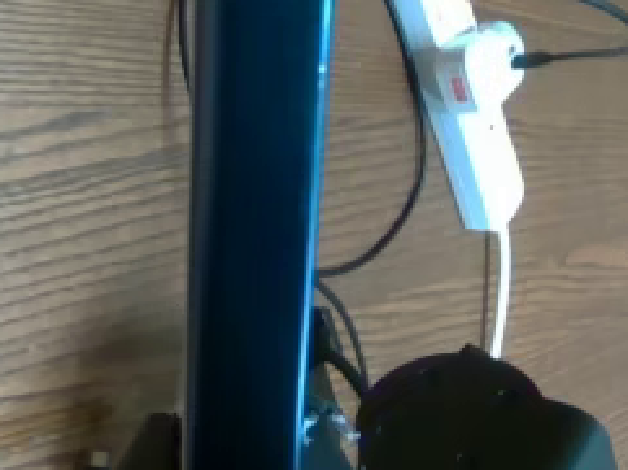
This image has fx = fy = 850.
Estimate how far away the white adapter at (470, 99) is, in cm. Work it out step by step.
Actual size ~ 6.0 cm
Endpoints: (430, 112), (516, 85)
Size in the image = sqrt((516 - 430)**2 + (112 - 85)**2) = 90 px
Distance from the camera = focal length * actual size / size in the image = 850 * 6.0 / 90 = 56.7 cm
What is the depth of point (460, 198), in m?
0.62
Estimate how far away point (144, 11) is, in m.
0.43
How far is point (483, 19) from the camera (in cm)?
66.1
